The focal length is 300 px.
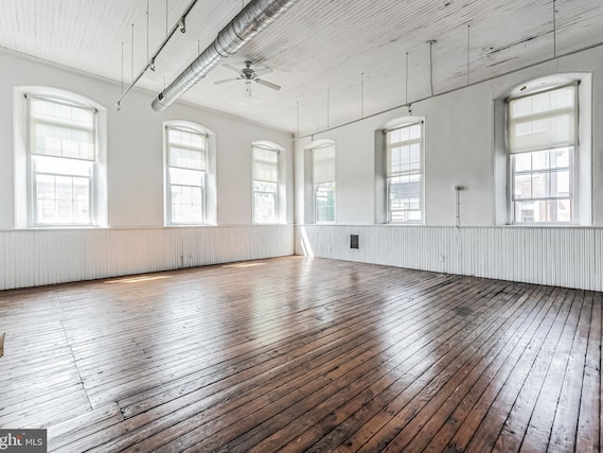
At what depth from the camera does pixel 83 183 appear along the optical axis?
19.6 ft

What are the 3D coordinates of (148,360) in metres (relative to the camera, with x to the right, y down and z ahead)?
(-1.23, 1.08, 2.47)

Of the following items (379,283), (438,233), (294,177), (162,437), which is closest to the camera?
(162,437)

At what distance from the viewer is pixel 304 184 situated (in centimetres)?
926

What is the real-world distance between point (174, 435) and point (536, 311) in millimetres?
4078

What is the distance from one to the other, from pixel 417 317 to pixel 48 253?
6148 millimetres

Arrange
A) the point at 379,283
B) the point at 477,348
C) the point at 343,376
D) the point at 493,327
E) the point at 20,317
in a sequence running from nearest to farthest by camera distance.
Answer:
1. the point at 343,376
2. the point at 477,348
3. the point at 493,327
4. the point at 20,317
5. the point at 379,283

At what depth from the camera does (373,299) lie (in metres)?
4.17

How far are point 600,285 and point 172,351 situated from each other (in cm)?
603

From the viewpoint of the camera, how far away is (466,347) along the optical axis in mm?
2562

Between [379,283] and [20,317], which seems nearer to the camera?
[20,317]

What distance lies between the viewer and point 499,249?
5459 millimetres

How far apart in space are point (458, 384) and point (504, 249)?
4.40 meters

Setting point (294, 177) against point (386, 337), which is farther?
point (294, 177)

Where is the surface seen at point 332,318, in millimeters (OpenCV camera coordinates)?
(357, 1051, 3387)

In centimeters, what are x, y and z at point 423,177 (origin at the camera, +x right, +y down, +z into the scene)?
(280, -112, 671)

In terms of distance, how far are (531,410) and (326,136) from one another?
7806 millimetres

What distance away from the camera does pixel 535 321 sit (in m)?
3.20

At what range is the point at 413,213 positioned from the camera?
703 cm

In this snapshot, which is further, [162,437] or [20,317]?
[20,317]

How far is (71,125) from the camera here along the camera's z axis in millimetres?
5759

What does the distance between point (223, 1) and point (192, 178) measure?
444 cm

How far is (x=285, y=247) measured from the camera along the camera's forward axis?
938 centimetres
